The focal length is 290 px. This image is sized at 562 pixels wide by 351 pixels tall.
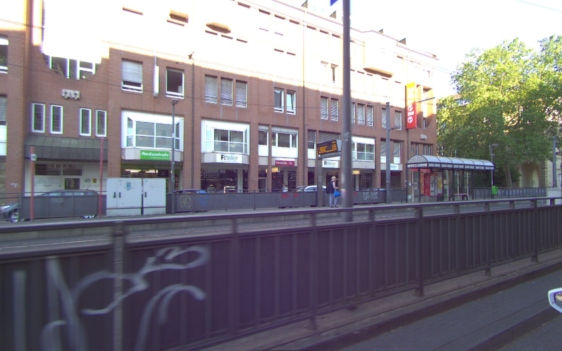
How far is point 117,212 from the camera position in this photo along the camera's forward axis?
10.6 metres

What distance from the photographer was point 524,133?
35.3m

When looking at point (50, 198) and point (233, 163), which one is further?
point (233, 163)

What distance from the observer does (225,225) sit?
1030 centimetres

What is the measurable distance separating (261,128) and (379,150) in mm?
14661

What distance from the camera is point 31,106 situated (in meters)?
17.6

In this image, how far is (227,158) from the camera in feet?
72.1

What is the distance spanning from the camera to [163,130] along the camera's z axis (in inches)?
781

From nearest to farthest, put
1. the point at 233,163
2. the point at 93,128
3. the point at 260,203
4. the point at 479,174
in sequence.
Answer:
1. the point at 260,203
2. the point at 93,128
3. the point at 233,163
4. the point at 479,174

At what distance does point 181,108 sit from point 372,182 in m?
20.5

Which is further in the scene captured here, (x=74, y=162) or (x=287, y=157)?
(x=287, y=157)

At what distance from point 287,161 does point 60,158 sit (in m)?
16.3

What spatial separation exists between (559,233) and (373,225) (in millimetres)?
5071

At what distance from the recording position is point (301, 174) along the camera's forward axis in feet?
85.8

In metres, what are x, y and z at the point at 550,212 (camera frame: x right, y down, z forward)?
(4.58, 0.57, 4.93)

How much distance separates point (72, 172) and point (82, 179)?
4.42 metres

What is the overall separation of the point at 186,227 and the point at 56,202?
15.2 ft

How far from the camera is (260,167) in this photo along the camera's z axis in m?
28.2

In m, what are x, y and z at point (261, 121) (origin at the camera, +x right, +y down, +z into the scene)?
(-1.80, -4.52, 24.22)

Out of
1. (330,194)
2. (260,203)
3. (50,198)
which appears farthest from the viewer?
(330,194)

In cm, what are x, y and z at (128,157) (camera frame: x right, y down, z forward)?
(-1015, -128, 1896)

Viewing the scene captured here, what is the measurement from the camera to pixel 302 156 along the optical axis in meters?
26.1

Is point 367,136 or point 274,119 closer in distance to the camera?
point 274,119
